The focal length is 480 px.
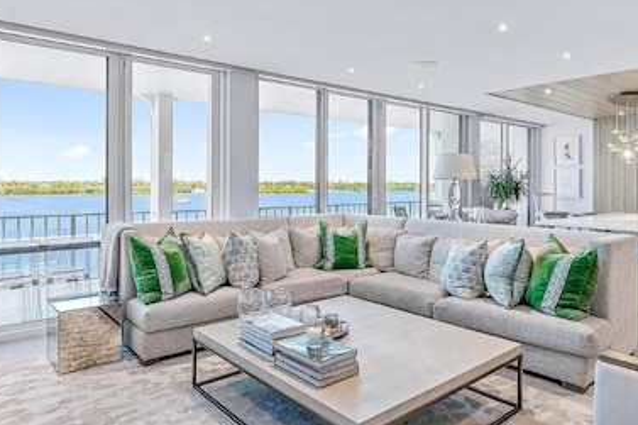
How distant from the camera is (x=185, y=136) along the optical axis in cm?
486

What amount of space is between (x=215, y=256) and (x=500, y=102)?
217 inches

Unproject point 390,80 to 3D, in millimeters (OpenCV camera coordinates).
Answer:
(829, -1603, 5863)

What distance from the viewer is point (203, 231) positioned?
4040 millimetres

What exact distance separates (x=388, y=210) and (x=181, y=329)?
4286 millimetres

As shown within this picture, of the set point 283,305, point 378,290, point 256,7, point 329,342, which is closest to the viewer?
point 329,342

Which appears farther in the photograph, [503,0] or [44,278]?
[44,278]

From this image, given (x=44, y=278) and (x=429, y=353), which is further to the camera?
(x=44, y=278)

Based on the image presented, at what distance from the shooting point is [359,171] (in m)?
6.58

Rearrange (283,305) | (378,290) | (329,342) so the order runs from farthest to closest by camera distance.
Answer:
(378,290) → (283,305) → (329,342)

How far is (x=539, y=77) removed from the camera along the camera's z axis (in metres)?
5.74

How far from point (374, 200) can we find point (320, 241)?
2305 millimetres

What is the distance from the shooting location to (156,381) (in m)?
2.98

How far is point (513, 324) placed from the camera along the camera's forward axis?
10.7 feet

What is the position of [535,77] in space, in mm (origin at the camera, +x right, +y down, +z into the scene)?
(2452, -1567, 5743)

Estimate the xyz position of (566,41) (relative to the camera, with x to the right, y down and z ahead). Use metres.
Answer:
(2.13, -1.50, 4.37)

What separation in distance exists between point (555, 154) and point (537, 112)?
1.96m

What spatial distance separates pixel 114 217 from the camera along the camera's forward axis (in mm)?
4220

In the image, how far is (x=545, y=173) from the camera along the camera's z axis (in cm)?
1030

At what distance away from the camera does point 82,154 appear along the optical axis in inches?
162

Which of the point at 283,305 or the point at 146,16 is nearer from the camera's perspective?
the point at 283,305

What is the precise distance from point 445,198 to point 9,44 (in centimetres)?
650

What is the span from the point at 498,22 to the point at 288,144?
108 inches
